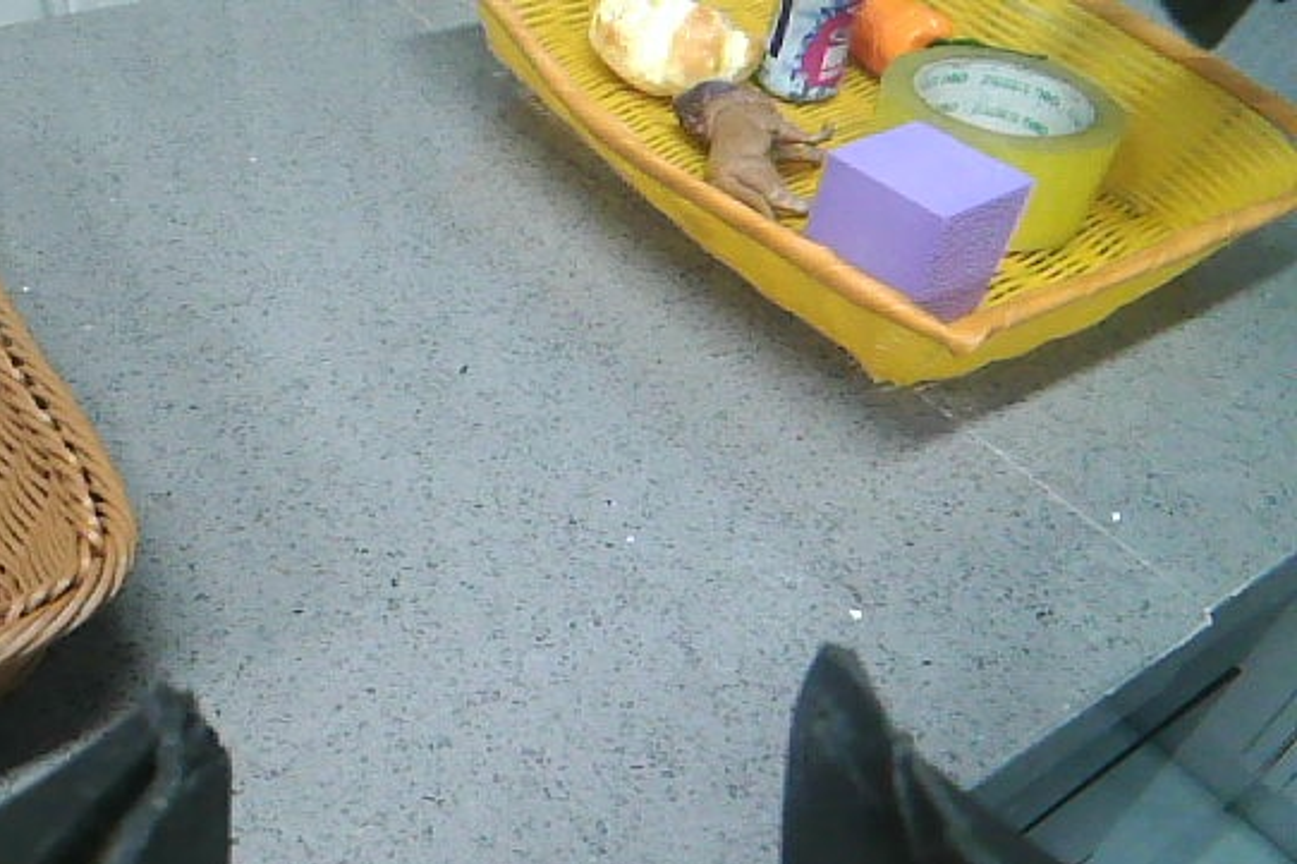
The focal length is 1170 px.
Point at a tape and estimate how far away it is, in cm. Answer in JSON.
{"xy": [1023, 108], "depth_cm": 57.6}
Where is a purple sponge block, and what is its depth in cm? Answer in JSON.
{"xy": [917, 209], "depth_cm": 44.4}
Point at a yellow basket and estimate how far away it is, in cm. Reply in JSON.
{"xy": [1204, 173], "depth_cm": 56.3}
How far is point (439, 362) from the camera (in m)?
0.478
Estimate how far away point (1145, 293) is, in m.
0.509
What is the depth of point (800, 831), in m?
0.110
